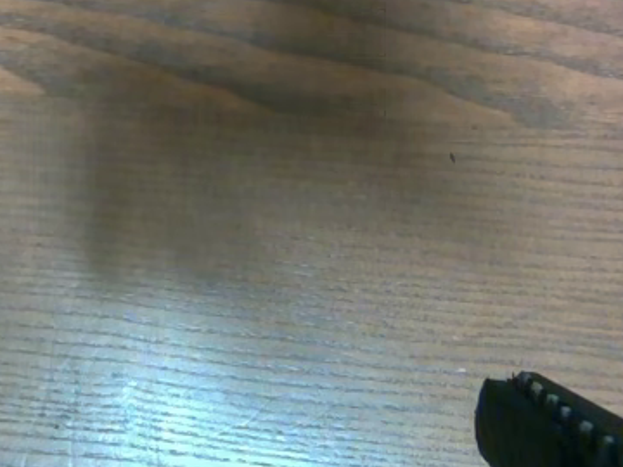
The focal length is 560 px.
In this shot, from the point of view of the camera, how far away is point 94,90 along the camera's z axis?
0.597ft

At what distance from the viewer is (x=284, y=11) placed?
0.624 feet

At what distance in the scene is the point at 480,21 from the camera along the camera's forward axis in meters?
0.199

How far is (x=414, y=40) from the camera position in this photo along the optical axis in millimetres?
196

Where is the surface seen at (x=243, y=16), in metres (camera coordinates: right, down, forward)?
(-0.024, -0.075, 0.188)

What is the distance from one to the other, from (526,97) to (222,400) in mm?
145

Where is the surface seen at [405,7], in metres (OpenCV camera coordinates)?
(0.032, -0.077, 0.196)

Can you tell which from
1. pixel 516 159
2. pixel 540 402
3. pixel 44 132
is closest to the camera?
pixel 540 402

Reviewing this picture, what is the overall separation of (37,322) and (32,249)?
0.025 meters

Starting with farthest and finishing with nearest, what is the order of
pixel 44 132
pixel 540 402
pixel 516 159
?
pixel 516 159 → pixel 44 132 → pixel 540 402

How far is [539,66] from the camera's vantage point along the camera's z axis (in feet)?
0.662

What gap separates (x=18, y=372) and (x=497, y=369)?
162 mm

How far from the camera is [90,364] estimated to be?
183mm

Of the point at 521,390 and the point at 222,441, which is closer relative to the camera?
the point at 521,390

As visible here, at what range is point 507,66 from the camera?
201 millimetres

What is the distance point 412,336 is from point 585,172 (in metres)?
0.081

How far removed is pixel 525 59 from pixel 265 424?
0.498 ft

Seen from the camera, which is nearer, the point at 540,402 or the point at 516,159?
the point at 540,402

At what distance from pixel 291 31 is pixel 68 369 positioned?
0.138 metres

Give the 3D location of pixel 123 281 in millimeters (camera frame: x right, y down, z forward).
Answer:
(-64, 16, 184)

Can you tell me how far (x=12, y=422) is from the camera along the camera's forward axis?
180 millimetres

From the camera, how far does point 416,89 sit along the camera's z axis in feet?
0.645
